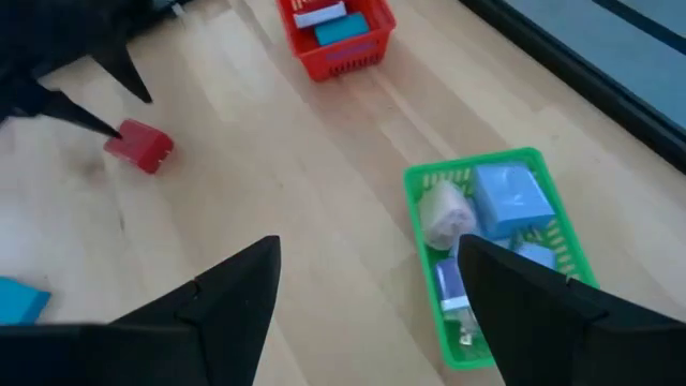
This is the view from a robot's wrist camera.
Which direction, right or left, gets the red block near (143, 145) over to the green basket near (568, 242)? Right
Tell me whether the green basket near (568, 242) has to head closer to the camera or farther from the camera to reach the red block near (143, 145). Farther
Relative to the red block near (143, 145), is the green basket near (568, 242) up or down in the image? Down
